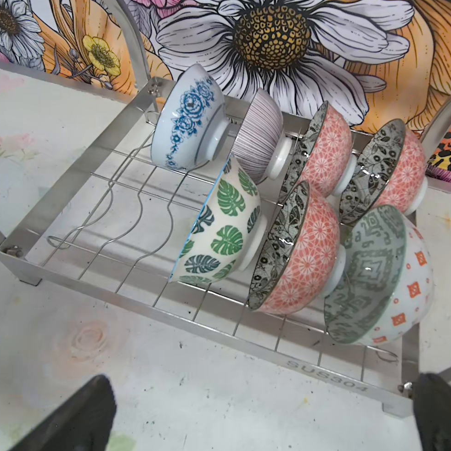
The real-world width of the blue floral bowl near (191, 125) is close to 7.0 cm.
